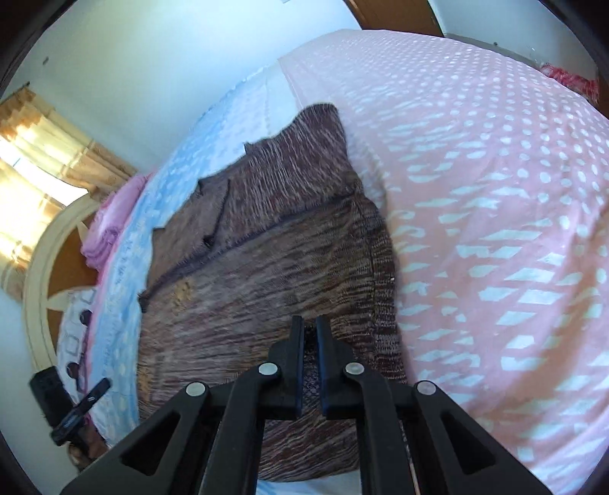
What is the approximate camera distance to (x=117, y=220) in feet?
3.157

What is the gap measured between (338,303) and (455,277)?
7.5cm

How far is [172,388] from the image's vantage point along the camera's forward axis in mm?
211

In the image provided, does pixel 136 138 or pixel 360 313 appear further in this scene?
pixel 136 138

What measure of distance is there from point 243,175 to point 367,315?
261 mm

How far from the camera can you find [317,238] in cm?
18.0

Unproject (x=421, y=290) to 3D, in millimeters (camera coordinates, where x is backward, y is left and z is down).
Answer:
(-124, -67, 17)

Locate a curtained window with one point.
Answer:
(34, 178)

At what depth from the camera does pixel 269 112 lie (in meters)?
0.406

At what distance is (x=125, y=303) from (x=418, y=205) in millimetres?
626

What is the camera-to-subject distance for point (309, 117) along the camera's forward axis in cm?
25.8

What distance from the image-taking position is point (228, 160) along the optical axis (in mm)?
390

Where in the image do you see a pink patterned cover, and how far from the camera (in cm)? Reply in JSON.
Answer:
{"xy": [495, 228], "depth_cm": 10.9}

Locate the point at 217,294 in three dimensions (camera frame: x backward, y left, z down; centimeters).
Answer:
(-22.4, 9.1, 3.4)

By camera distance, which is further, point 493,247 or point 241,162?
point 241,162

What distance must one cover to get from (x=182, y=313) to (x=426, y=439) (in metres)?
0.276

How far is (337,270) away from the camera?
0.158 meters

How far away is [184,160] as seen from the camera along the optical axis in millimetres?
679
